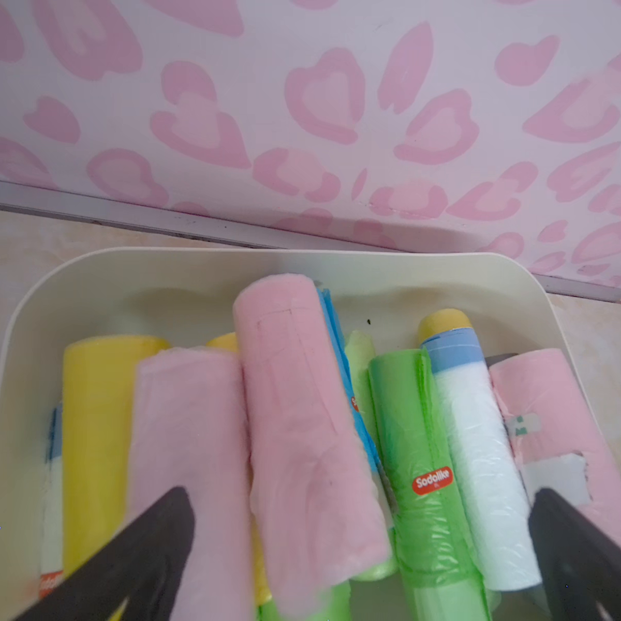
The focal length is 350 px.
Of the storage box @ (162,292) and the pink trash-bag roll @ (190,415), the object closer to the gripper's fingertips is the pink trash-bag roll.
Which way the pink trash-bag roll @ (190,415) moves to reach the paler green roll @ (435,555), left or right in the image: right.
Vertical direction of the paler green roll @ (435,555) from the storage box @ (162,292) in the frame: down
